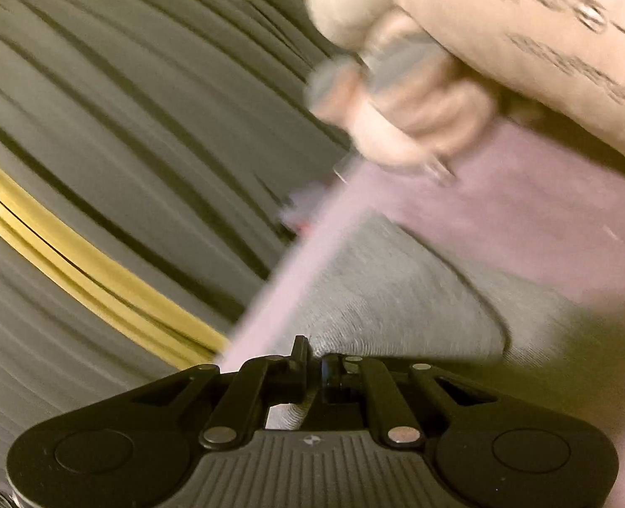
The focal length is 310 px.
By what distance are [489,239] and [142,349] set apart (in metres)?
1.286

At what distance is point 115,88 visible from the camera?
2.945 ft

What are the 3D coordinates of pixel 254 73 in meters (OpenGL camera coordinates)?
(-0.229, 0.715, -1.067)

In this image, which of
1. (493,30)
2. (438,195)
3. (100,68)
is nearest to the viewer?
(493,30)

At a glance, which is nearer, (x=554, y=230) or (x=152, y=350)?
(x=554, y=230)

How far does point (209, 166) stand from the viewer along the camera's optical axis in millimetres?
1108

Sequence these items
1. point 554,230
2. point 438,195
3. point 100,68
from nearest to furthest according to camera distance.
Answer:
1. point 554,230
2. point 438,195
3. point 100,68

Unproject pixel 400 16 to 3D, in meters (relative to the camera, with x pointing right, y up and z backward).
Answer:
(0.091, 0.255, -0.249)

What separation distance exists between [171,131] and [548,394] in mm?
1242

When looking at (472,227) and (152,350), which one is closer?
(472,227)

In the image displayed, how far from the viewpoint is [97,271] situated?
3.260 ft

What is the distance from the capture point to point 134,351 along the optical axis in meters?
1.099

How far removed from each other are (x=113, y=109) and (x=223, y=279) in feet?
2.711

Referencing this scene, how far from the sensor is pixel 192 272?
114.9 cm

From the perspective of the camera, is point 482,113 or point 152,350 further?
point 152,350

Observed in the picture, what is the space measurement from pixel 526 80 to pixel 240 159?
43.08 inches

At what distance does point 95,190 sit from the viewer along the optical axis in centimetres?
94.2

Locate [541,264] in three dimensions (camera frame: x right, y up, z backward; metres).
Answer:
(0.185, -0.006, -0.202)

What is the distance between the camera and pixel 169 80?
0.972 m

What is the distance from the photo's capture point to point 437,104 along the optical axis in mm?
279

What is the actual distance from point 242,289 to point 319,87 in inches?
36.52

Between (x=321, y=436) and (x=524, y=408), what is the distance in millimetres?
49

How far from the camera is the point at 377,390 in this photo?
72 mm
